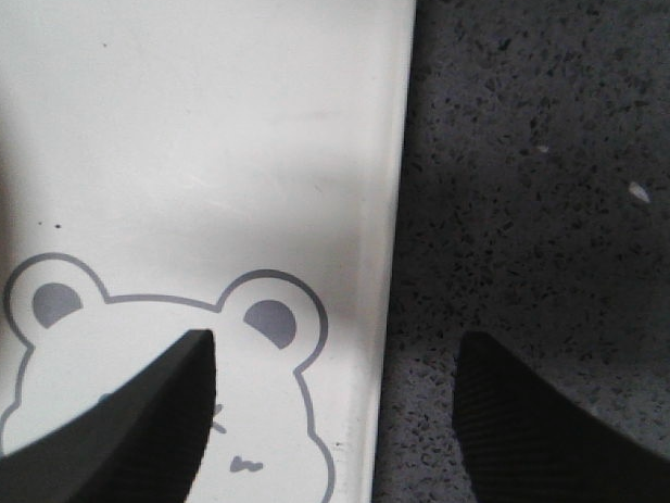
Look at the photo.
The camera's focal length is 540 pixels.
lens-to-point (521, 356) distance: 16.8 cm
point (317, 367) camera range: 17.1 cm
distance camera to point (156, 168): 16.5 cm
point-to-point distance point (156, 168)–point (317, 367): 7.9 cm
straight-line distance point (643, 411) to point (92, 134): 18.8 cm
